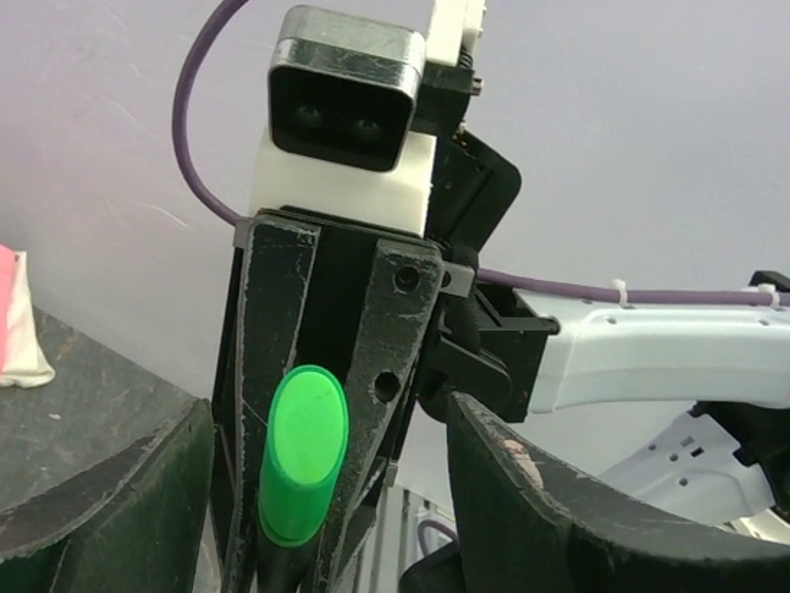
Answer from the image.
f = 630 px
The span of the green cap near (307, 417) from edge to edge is 1.6 cm.
